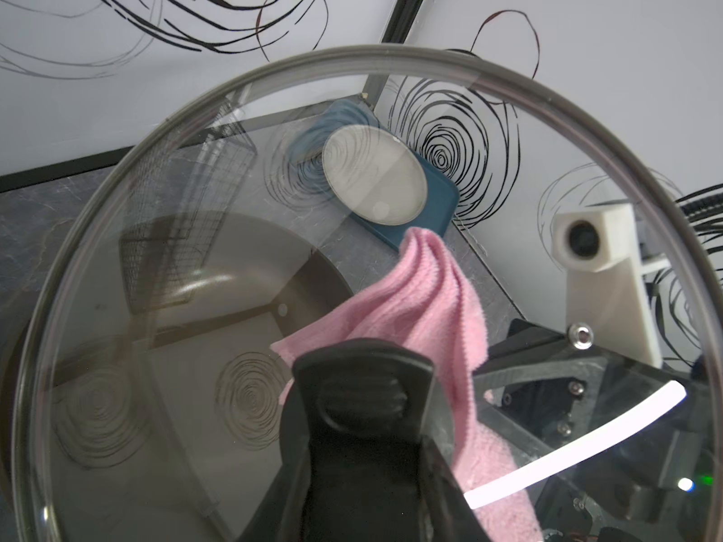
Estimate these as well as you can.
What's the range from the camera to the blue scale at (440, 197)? Close to 0.610 m.
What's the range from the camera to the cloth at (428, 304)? Close to 0.142 m.
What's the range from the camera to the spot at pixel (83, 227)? Close to 0.139 m.
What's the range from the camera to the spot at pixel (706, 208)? Close to 0.385 m.
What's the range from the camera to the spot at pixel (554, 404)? Close to 0.157 m.
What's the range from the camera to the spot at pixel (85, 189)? Close to 0.384 m.
